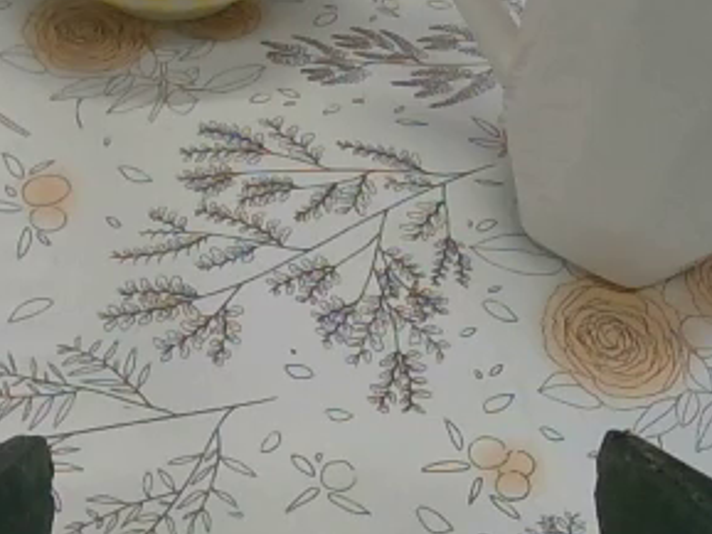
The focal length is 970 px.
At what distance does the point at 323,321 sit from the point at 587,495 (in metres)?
0.077

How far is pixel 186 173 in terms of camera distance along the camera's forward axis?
271 millimetres

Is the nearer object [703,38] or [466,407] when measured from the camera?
[703,38]

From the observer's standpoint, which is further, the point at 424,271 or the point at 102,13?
the point at 102,13

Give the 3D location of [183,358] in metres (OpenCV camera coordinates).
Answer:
(-0.042, 0.023, 0.236)

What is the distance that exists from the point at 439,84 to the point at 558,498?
0.450 ft

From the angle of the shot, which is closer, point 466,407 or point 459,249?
point 466,407

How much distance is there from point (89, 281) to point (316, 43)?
11.2cm

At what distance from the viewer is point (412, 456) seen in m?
0.227

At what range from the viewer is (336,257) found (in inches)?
10.22

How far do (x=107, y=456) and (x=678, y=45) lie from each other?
150 millimetres

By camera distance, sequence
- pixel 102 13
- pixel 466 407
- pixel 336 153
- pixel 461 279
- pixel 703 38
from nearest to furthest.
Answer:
1. pixel 703 38
2. pixel 466 407
3. pixel 461 279
4. pixel 336 153
5. pixel 102 13

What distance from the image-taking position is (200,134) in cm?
28.0

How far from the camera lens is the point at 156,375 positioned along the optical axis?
232 millimetres

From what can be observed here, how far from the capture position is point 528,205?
0.256 meters

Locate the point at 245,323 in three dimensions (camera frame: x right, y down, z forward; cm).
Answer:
(-2.8, 1.5, 24.4)

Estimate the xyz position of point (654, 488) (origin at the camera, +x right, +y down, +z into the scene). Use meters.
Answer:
(0.038, 0.028, 0.123)

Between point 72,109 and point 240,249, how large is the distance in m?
0.069

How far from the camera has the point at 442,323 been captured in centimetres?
25.1

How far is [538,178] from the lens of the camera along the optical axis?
0.246m

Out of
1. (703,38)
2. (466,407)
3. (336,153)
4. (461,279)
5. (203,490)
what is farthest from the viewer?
(336,153)

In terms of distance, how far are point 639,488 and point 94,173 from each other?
0.610 feet

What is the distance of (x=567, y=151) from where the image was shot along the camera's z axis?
0.759ft
